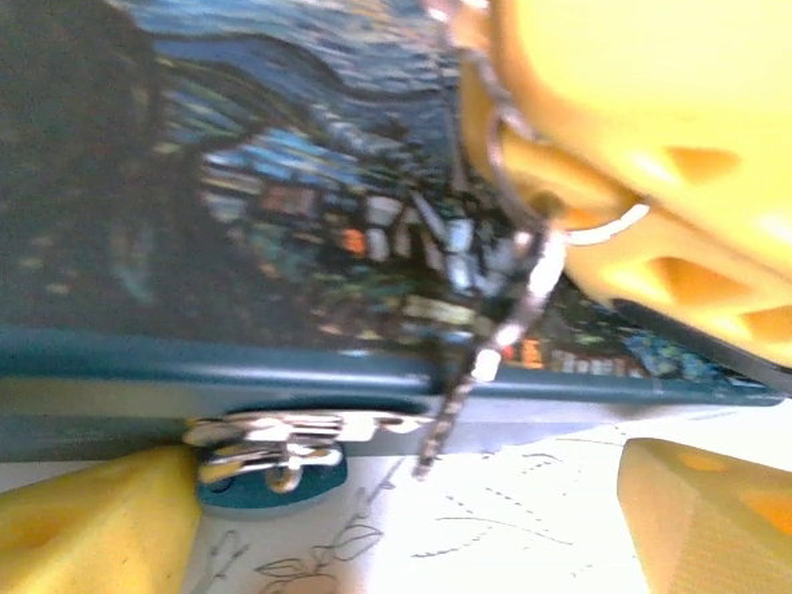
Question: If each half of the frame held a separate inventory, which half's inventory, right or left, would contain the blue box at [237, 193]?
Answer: left

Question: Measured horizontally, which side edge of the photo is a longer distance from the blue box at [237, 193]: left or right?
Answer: right

